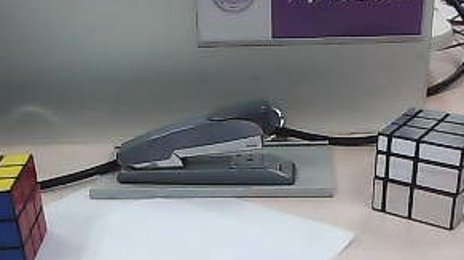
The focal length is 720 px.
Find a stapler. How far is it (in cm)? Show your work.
Position in the image: (216, 149)
Edge pixels: (120, 148), (264, 143)
Span in pixels = √((264 - 120)² + (148 - 143)²) = 144 px
Physical span ≈ 10.7 cm
Depth = focal length × physical span / span in pixels = 720 × 10.7 / 144 = 53.5 cm
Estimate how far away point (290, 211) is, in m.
0.50
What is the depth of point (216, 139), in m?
0.53
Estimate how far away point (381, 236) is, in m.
0.47
